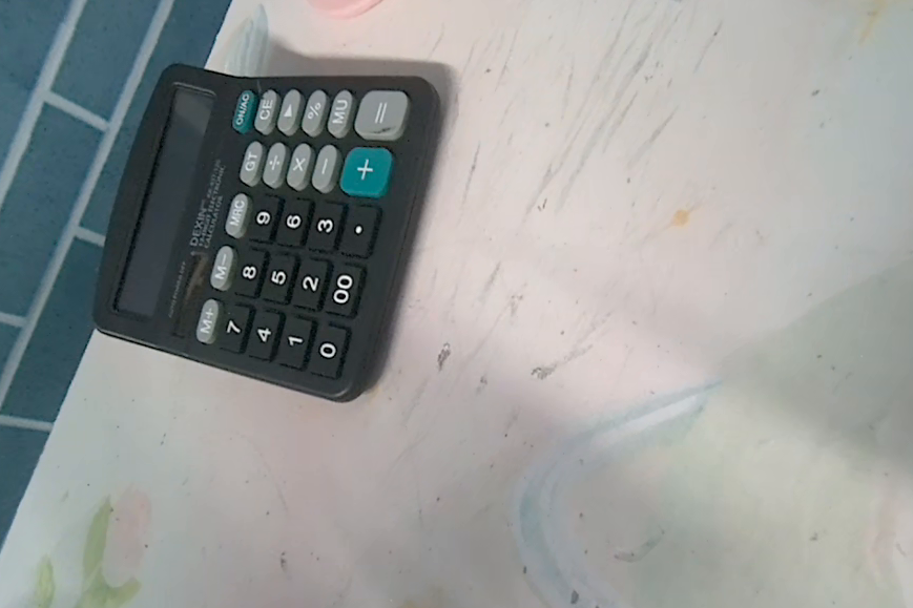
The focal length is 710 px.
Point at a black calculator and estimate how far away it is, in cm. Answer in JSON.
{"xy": [274, 173], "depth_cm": 28.9}
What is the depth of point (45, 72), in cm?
39.5
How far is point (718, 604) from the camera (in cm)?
18.3
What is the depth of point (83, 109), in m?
0.41
